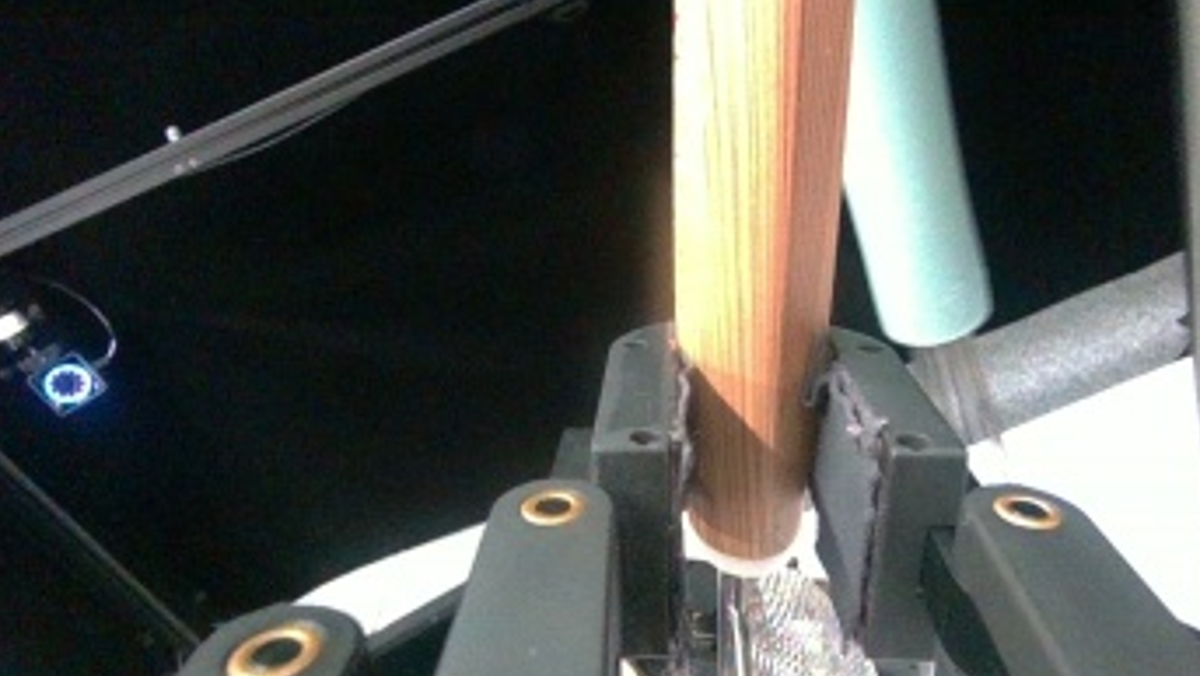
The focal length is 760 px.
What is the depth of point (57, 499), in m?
1.22
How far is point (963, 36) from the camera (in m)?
1.16
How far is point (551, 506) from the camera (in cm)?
7.5
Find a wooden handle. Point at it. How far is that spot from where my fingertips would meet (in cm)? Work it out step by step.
Where the fingertips would meet: pixel (730, 400), depth ~ 11.2 cm
Wooden handle: pixel (760, 40), depth ~ 8.5 cm
Ahead = object depth - fingertip depth = 8.5 - 11.2 = -2.7 cm
Right of the fingertips ~ 0.1 cm
Down from the fingertips ~ -4.2 cm
Distance = sqrt(ahead**2 + right**2 + down**2) = sqrt((-2.7)**2 + 0.1**2 + (-4.2)**2) = 5.0 cm
